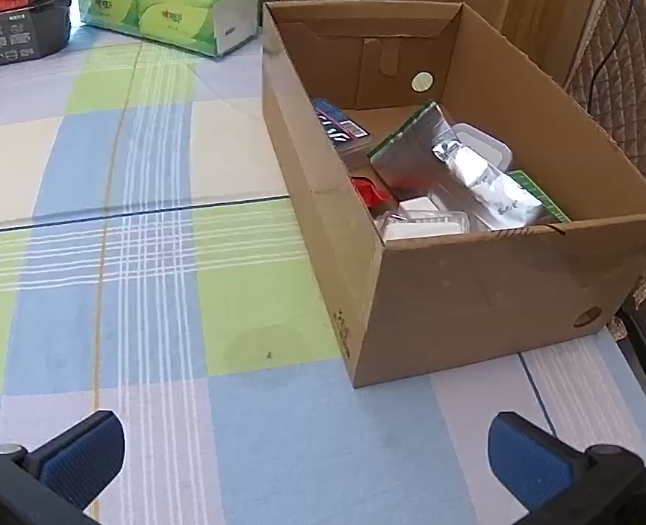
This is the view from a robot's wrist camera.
Q: What's the depth to the open cardboard box seen at [497, 292]?
A: ~32.0 cm
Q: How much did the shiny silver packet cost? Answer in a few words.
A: Can't tell from the photo.
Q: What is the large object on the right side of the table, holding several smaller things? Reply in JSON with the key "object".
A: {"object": "open cardboard box"}
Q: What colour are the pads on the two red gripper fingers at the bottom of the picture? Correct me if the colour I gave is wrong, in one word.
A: Blue
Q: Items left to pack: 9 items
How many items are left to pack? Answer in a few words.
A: 9 items
Q: What's the camera depth reading for the silver foil pouch seen at [482, 178]?
A: ~40.8 cm
Q: From where this photo was taken, how far away is pixel [101, 318]?
A: ~38.4 cm
